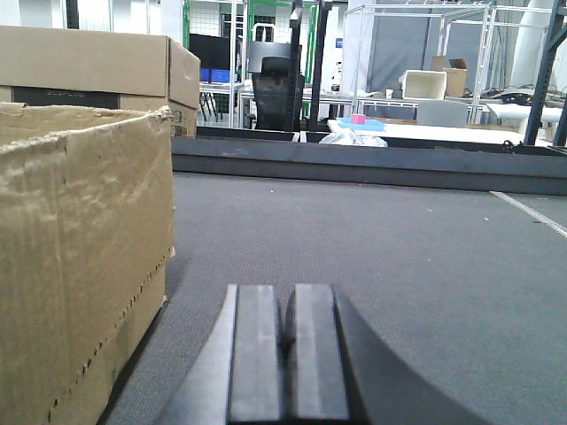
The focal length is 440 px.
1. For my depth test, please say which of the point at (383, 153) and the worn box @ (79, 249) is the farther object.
I'd go with the point at (383, 153).
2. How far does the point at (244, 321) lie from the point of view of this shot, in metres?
Looks like 0.095 metres.
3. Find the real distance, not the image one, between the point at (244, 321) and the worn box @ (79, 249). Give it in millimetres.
roughly 183 millimetres
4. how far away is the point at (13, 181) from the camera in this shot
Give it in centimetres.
I'd estimate 18.1 centimetres.
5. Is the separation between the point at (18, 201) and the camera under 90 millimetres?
nope
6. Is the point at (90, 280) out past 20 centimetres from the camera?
yep
